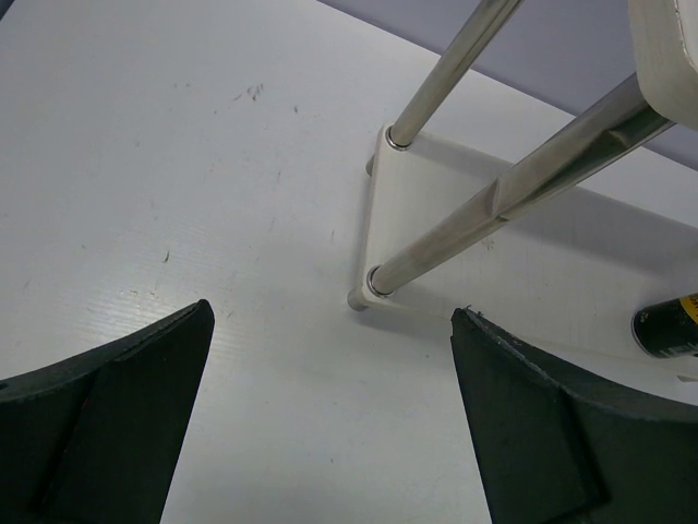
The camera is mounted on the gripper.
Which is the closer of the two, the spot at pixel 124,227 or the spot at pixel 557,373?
spot at pixel 557,373
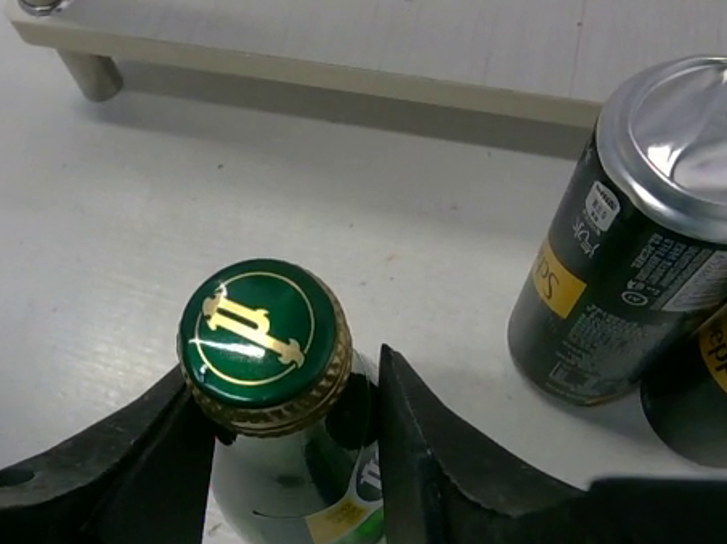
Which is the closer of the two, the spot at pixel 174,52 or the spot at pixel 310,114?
spot at pixel 174,52
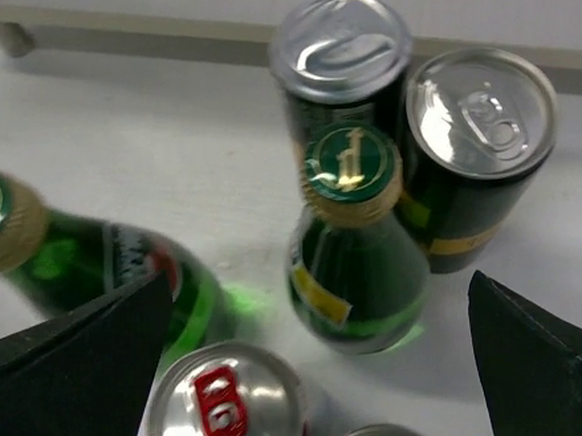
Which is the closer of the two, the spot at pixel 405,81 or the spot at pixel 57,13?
spot at pixel 405,81
